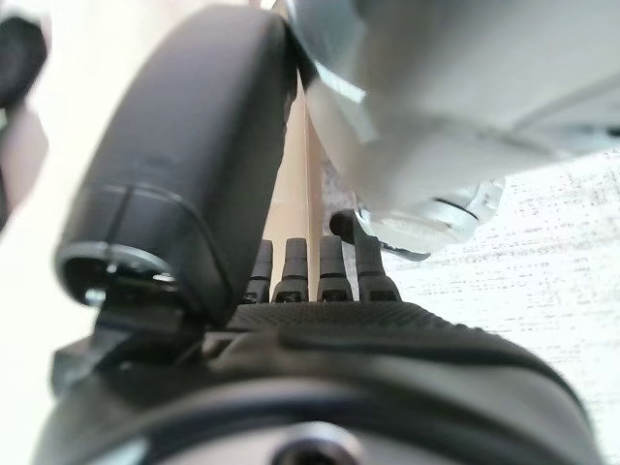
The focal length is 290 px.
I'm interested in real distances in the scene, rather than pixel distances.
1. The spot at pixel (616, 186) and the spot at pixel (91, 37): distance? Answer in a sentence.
The vector from the spot at pixel (616, 186) to the spot at pixel (91, 37) has a length of 83.6 cm.
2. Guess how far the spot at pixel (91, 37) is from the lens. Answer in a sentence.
The distance between the lens and the spot at pixel (91, 37) is 35.2 cm.
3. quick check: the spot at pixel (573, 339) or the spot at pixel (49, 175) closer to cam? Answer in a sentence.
Looking at the spot at pixel (573, 339) and the spot at pixel (49, 175), what sits nearer the lens is the spot at pixel (49, 175).
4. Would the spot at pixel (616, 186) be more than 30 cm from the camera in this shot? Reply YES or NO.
YES
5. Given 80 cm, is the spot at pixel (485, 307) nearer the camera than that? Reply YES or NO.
YES
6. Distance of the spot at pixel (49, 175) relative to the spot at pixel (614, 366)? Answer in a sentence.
The segment joining the spot at pixel (614, 366) and the spot at pixel (49, 175) has a length of 85.4 cm.
